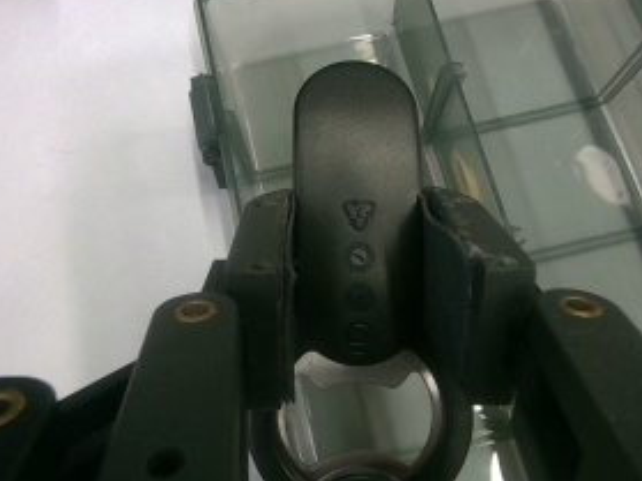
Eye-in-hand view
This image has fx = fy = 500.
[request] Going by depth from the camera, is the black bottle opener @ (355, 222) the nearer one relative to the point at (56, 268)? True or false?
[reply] True.
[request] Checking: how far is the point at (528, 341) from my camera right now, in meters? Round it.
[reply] Around 0.07 meters.
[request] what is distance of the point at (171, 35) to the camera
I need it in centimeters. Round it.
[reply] Around 19 centimeters.
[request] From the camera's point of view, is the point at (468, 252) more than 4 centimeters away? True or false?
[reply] True.
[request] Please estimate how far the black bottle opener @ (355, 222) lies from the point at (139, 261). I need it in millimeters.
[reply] Around 100 millimeters.
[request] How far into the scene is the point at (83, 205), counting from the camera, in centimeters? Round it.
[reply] Around 17 centimeters.
